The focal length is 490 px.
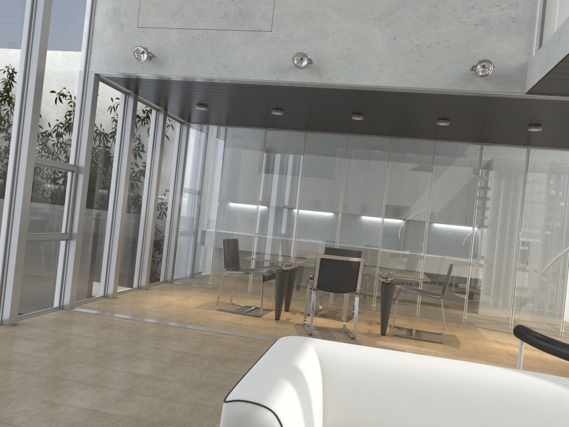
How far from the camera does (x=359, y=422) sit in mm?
2133

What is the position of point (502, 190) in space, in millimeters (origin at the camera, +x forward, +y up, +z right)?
(7291, 341, 3219)

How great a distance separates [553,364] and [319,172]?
4.11m

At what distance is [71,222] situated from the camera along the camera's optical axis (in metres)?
5.56

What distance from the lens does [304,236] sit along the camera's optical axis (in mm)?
7817

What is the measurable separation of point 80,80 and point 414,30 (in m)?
3.64

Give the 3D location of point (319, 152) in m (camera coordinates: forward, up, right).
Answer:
(7.82, 0.97, 0.56)

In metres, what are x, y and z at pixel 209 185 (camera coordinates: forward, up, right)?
(8.15, 0.46, -1.25)

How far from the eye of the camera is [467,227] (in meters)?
7.35

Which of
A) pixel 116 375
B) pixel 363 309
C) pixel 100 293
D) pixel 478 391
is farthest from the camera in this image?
pixel 363 309

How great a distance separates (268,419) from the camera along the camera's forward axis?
1.52m

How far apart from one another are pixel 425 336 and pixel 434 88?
306 cm

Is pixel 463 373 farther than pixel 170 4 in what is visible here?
No

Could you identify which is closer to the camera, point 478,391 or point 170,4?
point 478,391

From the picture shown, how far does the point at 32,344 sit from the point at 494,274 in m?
6.09

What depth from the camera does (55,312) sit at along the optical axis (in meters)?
5.37

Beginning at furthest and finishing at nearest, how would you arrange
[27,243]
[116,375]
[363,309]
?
[363,309]
[27,243]
[116,375]

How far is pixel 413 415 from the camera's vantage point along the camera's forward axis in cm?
210

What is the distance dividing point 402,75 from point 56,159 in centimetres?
371

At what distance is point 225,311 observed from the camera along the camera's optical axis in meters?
6.39

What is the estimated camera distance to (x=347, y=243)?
7.72 m

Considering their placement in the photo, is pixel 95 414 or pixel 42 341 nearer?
pixel 95 414

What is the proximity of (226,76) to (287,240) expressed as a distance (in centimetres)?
329
